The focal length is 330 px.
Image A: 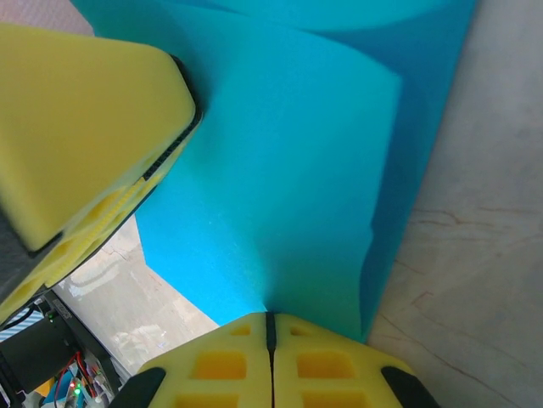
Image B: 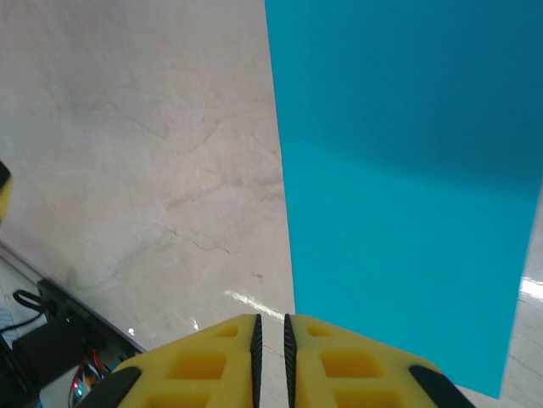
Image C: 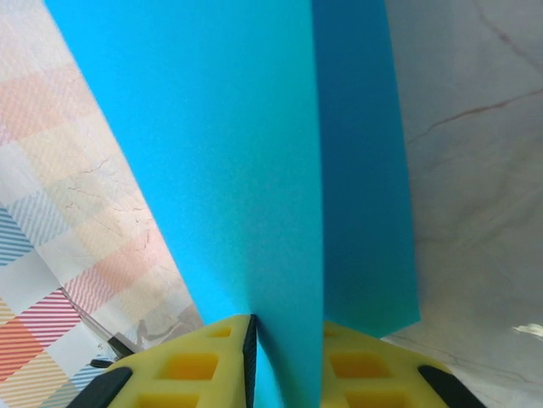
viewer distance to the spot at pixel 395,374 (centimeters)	6.0
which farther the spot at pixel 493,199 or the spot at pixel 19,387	spot at pixel 19,387
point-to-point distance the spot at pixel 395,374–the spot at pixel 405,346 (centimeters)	3.2
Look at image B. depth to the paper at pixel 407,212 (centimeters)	13.9
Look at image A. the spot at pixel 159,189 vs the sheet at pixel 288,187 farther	spot at pixel 159,189
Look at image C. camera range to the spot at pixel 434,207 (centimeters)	6.3
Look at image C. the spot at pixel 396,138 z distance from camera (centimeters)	6.0
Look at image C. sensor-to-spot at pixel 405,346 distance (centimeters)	8.9
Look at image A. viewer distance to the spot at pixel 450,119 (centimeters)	4.5
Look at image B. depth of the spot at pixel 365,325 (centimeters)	16.9
